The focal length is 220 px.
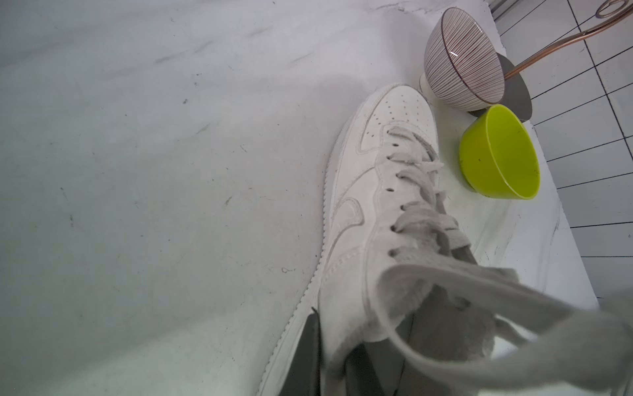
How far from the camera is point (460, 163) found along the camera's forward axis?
28.0 centimetres

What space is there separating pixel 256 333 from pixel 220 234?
6.5 cm

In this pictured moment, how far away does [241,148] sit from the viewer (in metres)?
0.164

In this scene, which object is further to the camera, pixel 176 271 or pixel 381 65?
pixel 381 65

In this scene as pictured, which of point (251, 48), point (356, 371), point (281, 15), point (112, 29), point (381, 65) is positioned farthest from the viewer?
point (381, 65)

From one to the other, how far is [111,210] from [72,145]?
0.039 metres

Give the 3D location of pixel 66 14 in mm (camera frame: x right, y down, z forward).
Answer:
(-154, -103, 133)

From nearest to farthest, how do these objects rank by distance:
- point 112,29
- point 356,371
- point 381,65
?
point 356,371
point 112,29
point 381,65

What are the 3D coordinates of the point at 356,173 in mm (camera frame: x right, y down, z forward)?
(18, -14, 130)

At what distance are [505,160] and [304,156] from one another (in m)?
0.293

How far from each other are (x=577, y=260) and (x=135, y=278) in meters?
0.645

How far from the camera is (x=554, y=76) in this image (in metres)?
0.459

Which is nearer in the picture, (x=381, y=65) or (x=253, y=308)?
(x=253, y=308)

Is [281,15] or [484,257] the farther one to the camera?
[484,257]

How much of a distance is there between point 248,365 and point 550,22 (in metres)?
0.739

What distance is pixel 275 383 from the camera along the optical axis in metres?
0.139

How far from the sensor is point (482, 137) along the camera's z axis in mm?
246

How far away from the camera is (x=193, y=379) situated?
4.92 inches

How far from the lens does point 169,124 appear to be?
0.146 metres

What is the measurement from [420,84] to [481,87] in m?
0.079

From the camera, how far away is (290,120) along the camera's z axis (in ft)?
0.618

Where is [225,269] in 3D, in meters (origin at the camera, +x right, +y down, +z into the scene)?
(-0.064, 0.043, 0.143)

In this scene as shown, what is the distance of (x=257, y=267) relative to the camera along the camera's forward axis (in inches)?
6.00
